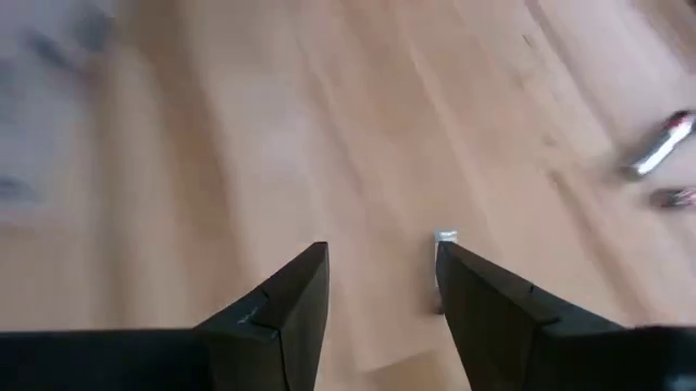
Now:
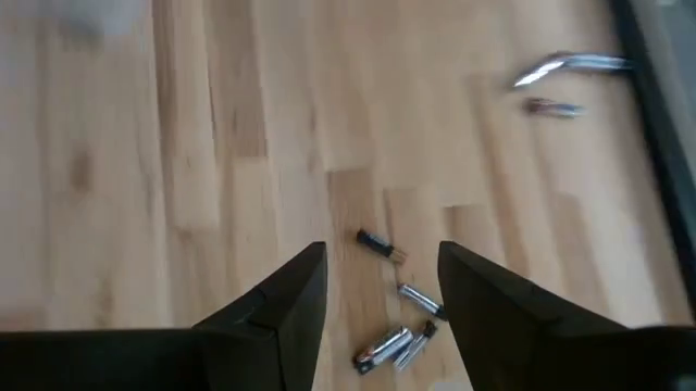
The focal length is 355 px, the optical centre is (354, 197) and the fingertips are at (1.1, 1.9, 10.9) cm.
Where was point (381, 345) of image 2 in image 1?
out of view
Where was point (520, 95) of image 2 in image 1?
[647, 185]
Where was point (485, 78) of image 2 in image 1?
[582, 168]
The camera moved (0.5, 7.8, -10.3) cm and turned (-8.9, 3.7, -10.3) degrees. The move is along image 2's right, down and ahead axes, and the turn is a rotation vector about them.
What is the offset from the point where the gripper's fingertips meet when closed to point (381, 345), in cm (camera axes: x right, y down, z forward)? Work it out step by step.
Match in image 1: out of view, so can't triangulate
Estimated depth ≈ 26.6 cm
Right of the camera = (x - centre x) × depth / focal length = (381 - 354) × 26.6 / 355 = 2.0 cm
Down from the camera = (y - centre y) × depth / focal length = (345 - 197) × 26.6 / 355 = 11.1 cm
From the fingertips = (right, down, depth) - fingertips = (2.0, 11.1, 26.6) - (1.1, 1.9, 10.9) = (0.9, 9.2, 15.7) cm
Between the fingers? no
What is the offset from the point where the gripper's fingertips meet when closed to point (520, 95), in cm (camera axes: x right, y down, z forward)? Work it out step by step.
Match in image 1: (647, 185)
Lens distortion: small
Corrected for the turn = (647, 185) rotated by (8.9, -3.7, 10.3) degrees = (614, 180)
Disparity in x = 614 - 520 = 94 px
Pixels from centre = 614 - 354 = 260 px
Depth = (focal length × move right - pixels from centre × move ahead) / disparity = (355 × 0.5 - 260 × (-10.3)) / 94 = (177.5 - (-2678)) / 94 = 2855.5 / 94 = 30.4 cm
Right of the camera = (x - centre x) × depth / focal length = (520 - 354) × 30.4 / 355 = 14.2 cm
Down from the camera = (y - centre y) × depth / focal length = (95 - 197) × 30.4 / 355 = -8.7 cm
From the fingertips = (right, down, depth) - fingertips = (14.2, -8.7, 30.4) - (1.1, 1.9, 10.9) = (13.1, -10.6, 19.5) cm
Between the fingers? no
